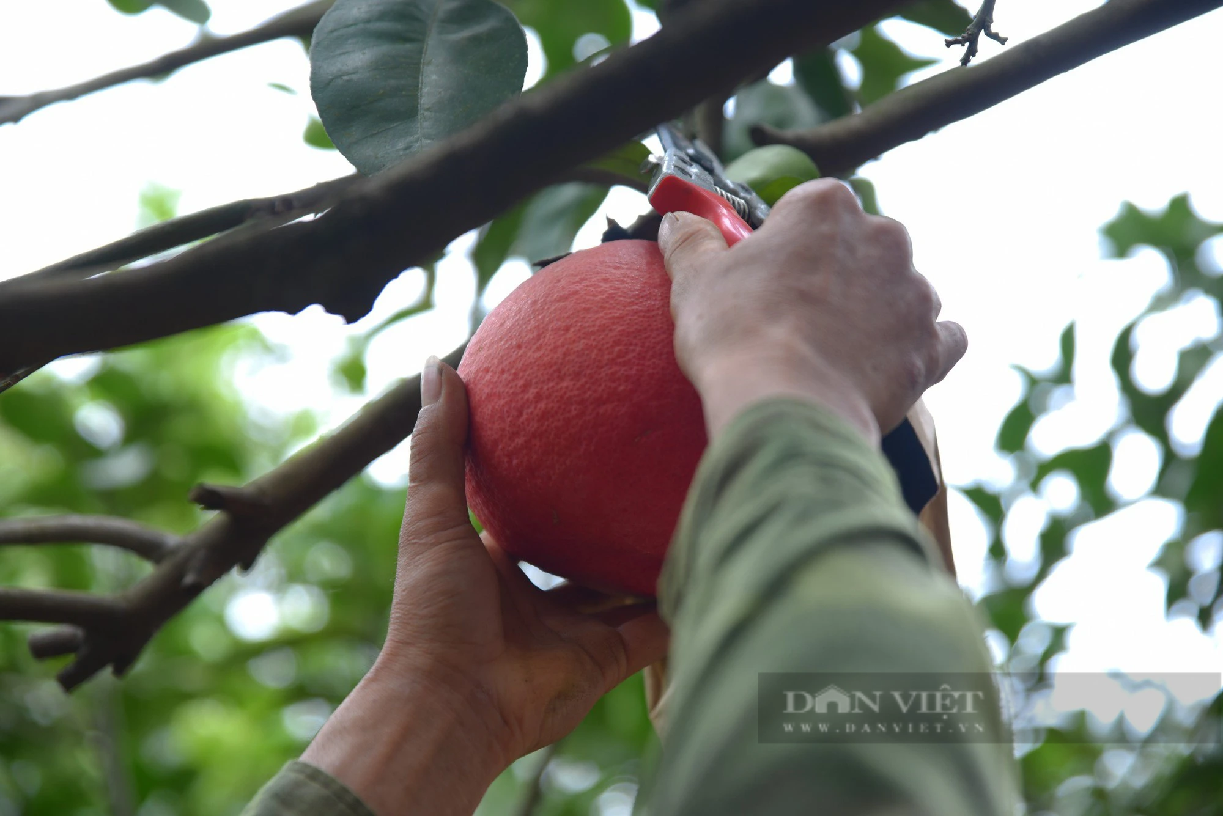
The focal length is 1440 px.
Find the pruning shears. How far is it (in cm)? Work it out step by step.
Position in the image: (735, 222)
Endpoints: (658, 127), (948, 556)
Apparent span = sqrt((948 - 658)**2 + (556 - 127)**2) = 518 px
Real span ~ 19.8 cm
Depth = focal length * real span / apparent span = 1440 * 19.8 / 518 = 55.0 cm
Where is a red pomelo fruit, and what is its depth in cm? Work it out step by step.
Position in the image: (583, 419)
Endpoints: (581, 583), (586, 250)
Apparent span = sqrt((586 - 581)**2 + (583 - 250)**2) = 333 px
Real span ~ 11.8 cm
Depth = focal length * real span / apparent span = 1440 * 11.8 / 333 = 51.0 cm
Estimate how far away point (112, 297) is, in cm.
37.5
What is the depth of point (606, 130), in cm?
39.9
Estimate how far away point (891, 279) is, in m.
0.482
